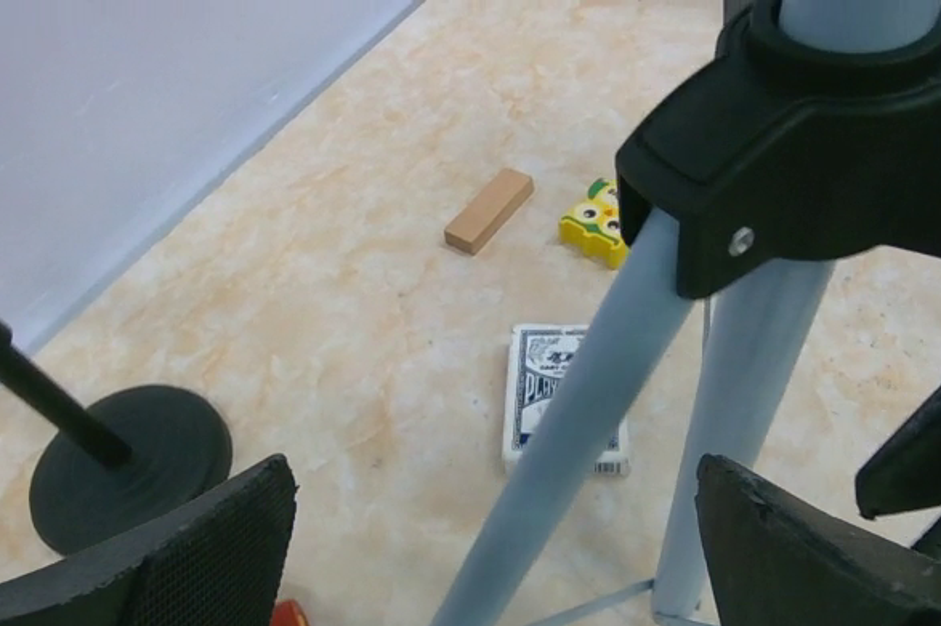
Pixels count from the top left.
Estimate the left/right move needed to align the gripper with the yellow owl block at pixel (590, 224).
6.2 cm to the right
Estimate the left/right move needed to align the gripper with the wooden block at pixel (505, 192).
0.7 cm to the right
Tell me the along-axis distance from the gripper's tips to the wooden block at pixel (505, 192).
about 33.6 cm
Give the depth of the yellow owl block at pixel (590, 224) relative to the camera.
about 45.2 cm
